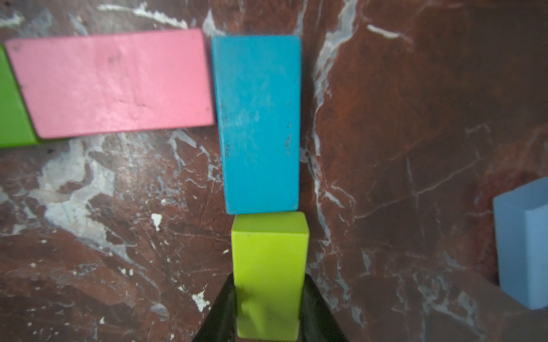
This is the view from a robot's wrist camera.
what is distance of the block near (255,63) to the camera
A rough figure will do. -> Approx. 65 millimeters
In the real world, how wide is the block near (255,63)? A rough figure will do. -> Approx. 29 millimeters
